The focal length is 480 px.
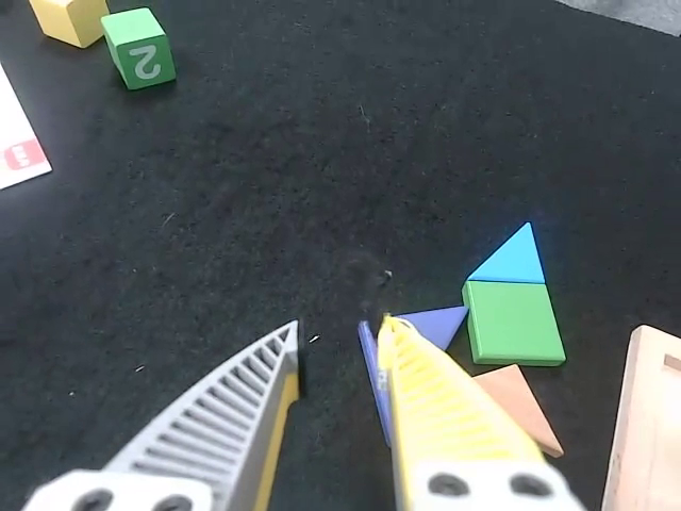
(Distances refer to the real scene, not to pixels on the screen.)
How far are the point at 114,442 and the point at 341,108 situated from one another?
19.4 centimetres

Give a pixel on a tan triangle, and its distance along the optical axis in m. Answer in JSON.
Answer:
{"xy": [520, 405], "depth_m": 0.175}

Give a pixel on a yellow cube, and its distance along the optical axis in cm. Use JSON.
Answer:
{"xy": [69, 17], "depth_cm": 26.4}

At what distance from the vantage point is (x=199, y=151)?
24.4 centimetres

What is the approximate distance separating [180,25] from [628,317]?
293 mm

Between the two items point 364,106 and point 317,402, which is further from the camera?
point 364,106

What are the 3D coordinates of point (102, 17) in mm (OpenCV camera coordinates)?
(-121, -124, 259)

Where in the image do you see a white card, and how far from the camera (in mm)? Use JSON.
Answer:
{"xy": [17, 139], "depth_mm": 240}

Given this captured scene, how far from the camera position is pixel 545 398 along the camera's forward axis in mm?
185

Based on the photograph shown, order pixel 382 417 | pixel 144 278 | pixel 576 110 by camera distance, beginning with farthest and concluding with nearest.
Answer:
pixel 576 110, pixel 144 278, pixel 382 417

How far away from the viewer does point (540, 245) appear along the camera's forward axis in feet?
0.737

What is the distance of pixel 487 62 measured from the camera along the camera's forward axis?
0.300 meters

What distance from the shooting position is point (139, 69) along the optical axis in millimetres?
260

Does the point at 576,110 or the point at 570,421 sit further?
the point at 576,110

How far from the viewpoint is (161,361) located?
0.604 feet

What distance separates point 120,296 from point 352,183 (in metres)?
0.117

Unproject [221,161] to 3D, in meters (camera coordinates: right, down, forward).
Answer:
(-0.053, -0.044, 0.242)

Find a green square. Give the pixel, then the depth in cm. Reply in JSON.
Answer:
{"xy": [514, 323], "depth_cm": 19.3}

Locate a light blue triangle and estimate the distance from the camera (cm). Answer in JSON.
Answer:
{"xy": [512, 262], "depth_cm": 20.9}

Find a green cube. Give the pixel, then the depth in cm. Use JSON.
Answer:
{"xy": [139, 48], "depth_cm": 25.2}

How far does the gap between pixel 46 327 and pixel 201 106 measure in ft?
0.447

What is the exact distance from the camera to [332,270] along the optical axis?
0.210 m

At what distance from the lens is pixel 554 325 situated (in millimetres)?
193
